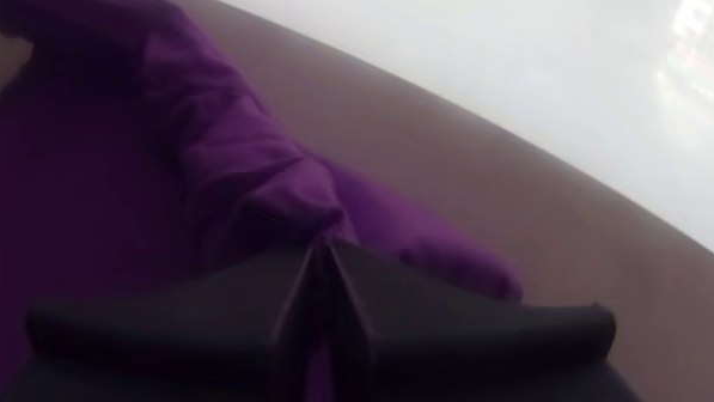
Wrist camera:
Is the point at [531, 254] further away from the camera than the point at [352, 69]? no
what is distance of the point at [42, 208] to the camera
Measure in mm. about 244 mm
Camera-to-point at [568, 81] range? Measure in mm. about 326 mm
the depth at the point at [592, 68]? Measure in mm. about 297 mm
Let me know the depth of the point at [252, 43]. Measure in mm. about 293 mm
